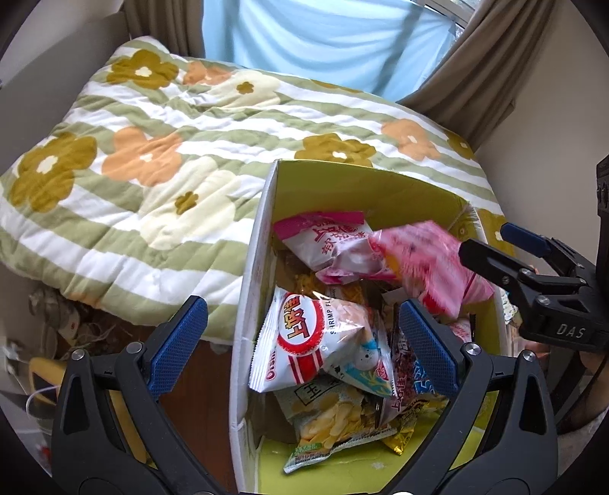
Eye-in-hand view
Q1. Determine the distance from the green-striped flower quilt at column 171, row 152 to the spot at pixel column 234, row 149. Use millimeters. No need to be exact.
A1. ~206 mm

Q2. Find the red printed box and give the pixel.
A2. The camera can't see the red printed box from here.

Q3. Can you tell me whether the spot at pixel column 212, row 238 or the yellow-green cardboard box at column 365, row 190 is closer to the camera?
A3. the yellow-green cardboard box at column 365, row 190

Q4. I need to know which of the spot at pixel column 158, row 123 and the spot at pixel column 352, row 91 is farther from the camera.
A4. the spot at pixel column 352, row 91

